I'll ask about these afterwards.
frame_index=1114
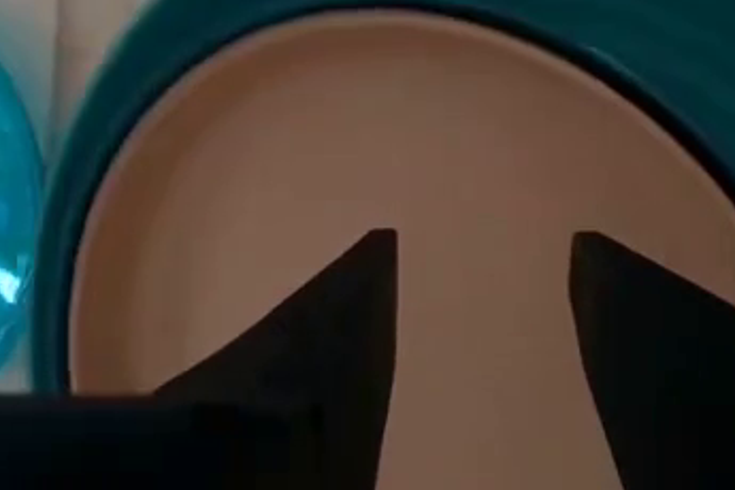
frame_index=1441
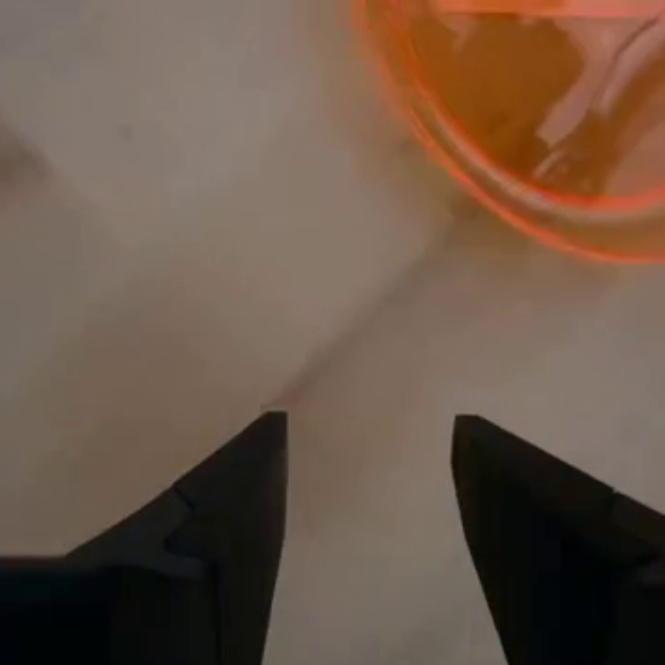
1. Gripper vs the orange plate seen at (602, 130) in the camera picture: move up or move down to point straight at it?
Up.
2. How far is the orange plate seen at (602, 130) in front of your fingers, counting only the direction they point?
Roughly 88 mm.
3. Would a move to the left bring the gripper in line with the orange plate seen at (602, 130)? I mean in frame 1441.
No.
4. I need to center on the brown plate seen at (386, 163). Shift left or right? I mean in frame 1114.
Left.
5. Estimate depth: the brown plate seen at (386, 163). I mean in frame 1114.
Roughly 171 mm.
